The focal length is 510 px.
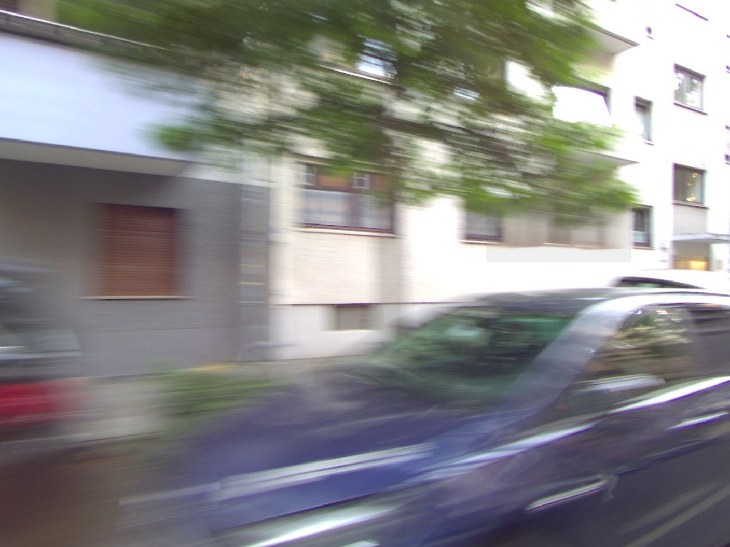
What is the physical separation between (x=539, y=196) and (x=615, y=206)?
2.61 feet

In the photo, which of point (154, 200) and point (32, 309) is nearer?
point (32, 309)

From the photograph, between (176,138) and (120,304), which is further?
(120,304)

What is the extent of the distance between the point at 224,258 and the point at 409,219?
3.74 metres

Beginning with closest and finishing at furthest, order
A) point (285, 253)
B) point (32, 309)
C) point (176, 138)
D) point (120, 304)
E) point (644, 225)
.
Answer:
point (32, 309), point (176, 138), point (120, 304), point (285, 253), point (644, 225)

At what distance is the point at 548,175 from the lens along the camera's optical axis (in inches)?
217

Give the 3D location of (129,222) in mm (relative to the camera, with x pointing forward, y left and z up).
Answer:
(7202, 3382, 710)

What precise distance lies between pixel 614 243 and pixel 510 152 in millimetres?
9340

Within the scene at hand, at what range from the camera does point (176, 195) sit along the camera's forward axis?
7.47m

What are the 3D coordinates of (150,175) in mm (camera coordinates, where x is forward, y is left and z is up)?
(7291, 3118, 1371)

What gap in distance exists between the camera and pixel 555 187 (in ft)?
18.9

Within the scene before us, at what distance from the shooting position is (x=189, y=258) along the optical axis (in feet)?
24.8

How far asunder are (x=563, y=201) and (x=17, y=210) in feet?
21.8

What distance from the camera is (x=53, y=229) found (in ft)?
21.6

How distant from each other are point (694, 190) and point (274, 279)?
1440cm

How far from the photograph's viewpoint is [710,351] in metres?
2.94

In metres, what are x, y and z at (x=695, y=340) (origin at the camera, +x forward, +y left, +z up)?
(2.94, -1.84, -0.36)

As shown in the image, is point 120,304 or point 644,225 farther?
point 644,225

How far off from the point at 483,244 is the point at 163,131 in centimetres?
742

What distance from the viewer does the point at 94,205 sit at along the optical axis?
693 centimetres

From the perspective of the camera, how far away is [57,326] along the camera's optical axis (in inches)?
124

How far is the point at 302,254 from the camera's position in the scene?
861 cm

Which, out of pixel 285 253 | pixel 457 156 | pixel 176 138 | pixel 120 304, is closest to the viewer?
pixel 176 138
